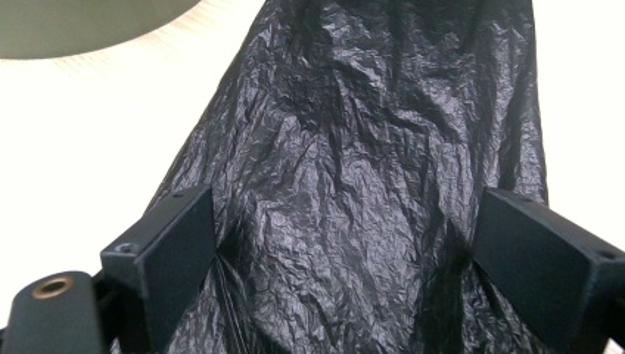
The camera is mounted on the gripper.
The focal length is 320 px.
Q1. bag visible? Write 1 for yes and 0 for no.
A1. 1

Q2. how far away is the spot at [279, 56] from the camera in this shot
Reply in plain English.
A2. From the viewpoint of this photo, the spot at [279, 56] is 13.6cm away.

